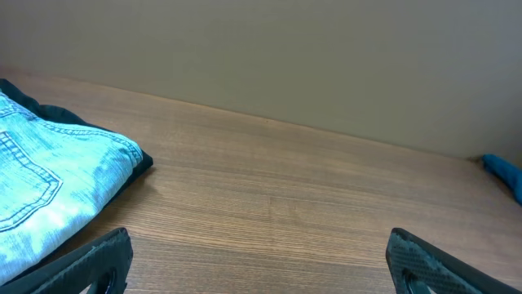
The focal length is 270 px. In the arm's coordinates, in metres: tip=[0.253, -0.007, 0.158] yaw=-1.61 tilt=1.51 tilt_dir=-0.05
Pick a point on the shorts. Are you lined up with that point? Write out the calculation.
Shorts: pixel (56, 188)
Spot straight below the gripper: below the picture
Error right in the picture ≈ -0.171 m
Error up in the picture ≈ 0.133 m
Picture right, in the arm's axes = (cos(yaw), sin(yaw)) = (cos(-1.61), sin(-1.61)) = (-0.039, -0.999)
Picture up, in the arm's axes = (-sin(yaw), cos(yaw)) = (0.999, -0.039)
Move = error right × picture right + error up × picture up = -0.171 × (-0.039, -0.999) + 0.133 × (0.999, -0.039) = (0.140, 0.166) m
Target = tip + move = (0.253, -0.007) + (0.140, 0.166) = (0.393, 0.159) m
Distance to move = √(0.140² + 0.166²) = 0.217 m
Lined up (within 0.02 m)? 0.217 ≥ 0.02, so no
